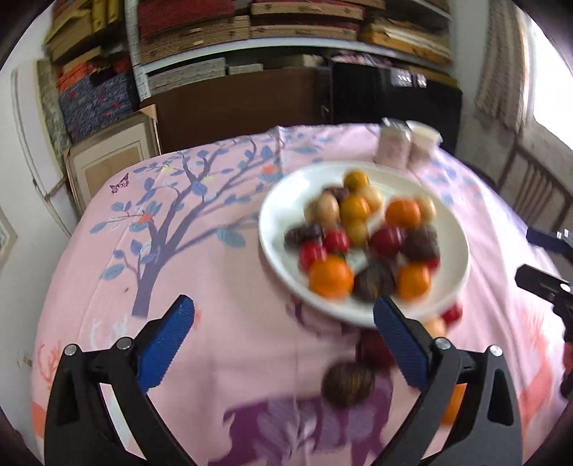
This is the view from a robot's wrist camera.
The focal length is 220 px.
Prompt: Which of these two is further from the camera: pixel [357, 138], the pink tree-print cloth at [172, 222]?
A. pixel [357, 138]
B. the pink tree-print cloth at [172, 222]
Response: A. pixel [357, 138]

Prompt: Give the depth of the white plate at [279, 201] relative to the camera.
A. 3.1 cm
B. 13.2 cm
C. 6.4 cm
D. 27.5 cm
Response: D. 27.5 cm

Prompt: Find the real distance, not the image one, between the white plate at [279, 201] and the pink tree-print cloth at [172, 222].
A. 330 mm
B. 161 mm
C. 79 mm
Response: B. 161 mm

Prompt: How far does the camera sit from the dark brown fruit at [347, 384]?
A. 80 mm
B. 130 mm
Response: B. 130 mm

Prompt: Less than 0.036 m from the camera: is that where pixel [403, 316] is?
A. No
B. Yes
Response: A. No

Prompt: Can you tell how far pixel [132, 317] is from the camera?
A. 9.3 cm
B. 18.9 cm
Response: B. 18.9 cm

